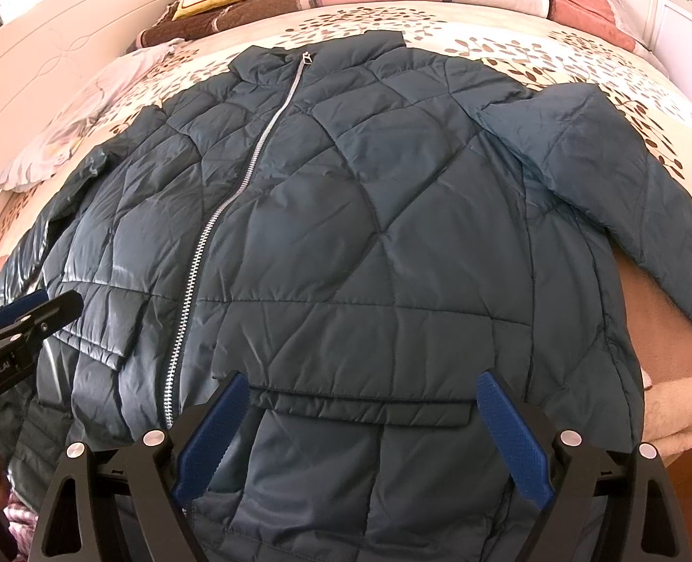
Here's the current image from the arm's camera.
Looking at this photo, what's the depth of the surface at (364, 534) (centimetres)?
11.8 cm
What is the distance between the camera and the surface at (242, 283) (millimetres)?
174 mm
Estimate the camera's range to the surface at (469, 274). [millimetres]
160 mm
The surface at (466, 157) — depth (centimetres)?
20.9 cm
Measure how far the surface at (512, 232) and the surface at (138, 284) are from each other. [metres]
0.253 m
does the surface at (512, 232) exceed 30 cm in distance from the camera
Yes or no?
No
